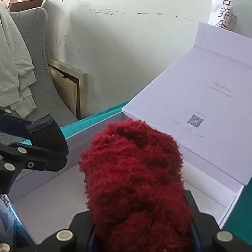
(1) The fuzzy red scrunchie at pixel (136, 197) or point (213, 79): which one is farther away from the camera? Format: JSON
Solution: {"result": "point (213, 79)"}
(2) What is the depth value of point (97, 215), in centimetres? Format: JSON
Solution: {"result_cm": 8.6}
(3) Estimate the camera's range to point (123, 105). Measure in centimetres. Format: JSON
Solution: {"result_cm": 46.3}
(4) How far into the scene is point (115, 77), counting from the camera, in centimetres? Format: JSON
Solution: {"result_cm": 74.6}
(5) How much greater is the camera distance to point (43, 29) than to point (41, 225), in centimetres? Format: JSON
Solution: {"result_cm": 54.3}
